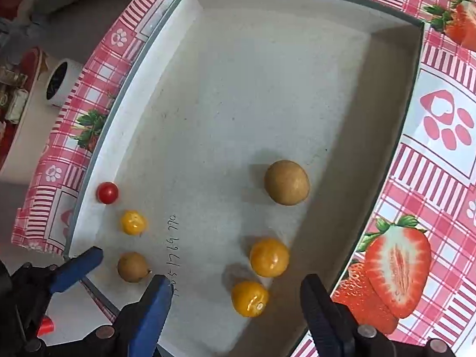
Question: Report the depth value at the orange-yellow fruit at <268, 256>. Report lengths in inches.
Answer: 6.0 inches

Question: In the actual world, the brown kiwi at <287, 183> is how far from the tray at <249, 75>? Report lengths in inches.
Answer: 3.9 inches

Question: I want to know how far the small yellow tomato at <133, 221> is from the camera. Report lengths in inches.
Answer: 7.9 inches

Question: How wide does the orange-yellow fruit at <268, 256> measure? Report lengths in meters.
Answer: 0.024 meters

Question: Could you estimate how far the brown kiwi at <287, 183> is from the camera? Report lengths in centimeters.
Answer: 14.8 centimeters

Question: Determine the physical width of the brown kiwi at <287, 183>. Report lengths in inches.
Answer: 1.1 inches

